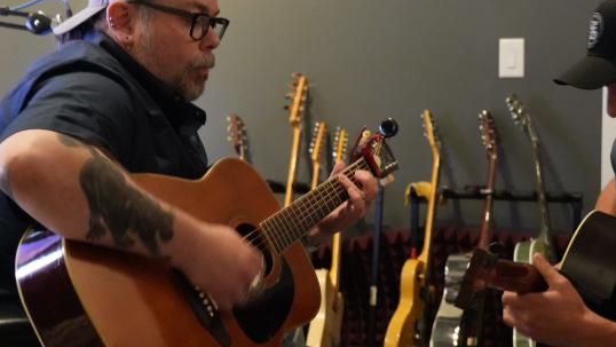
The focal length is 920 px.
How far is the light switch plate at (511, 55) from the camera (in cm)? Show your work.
Endpoints: (511, 37), (511, 78)
Real size ≈ 15.2 cm
Size in the image = 78 − 37 = 41 px
Depth = focal length × real size ÷ size in the image = 920 × 15.2 ÷ 41 = 341.1 cm
